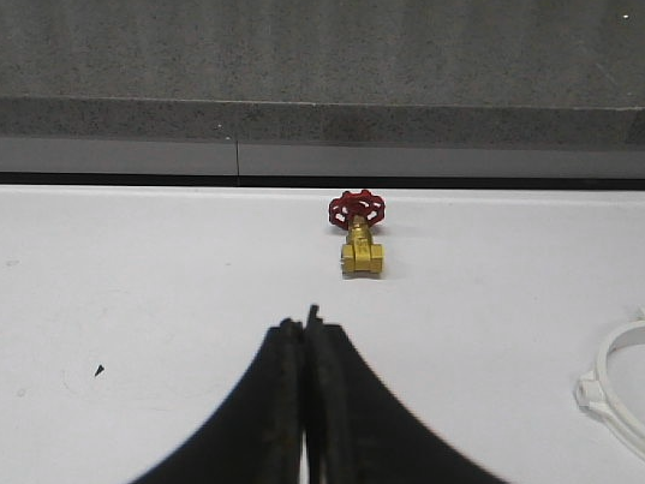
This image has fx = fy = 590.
The estimated depth of the surface at (593, 311) from the camera is 48.5 centimetres.
For the surface at (43, 203) versus the surface at (197, 460), the deeper object is the surface at (43, 203).
Of the surface at (119, 270) and the surface at (364, 37), the one sitting further away is the surface at (364, 37).
Depth-wise, of the surface at (631, 160) and the surface at (260, 326), the nearer is the surface at (260, 326).
Measured point to point, the surface at (43, 203) and the surface at (364, 37) are 37.8 centimetres apart.
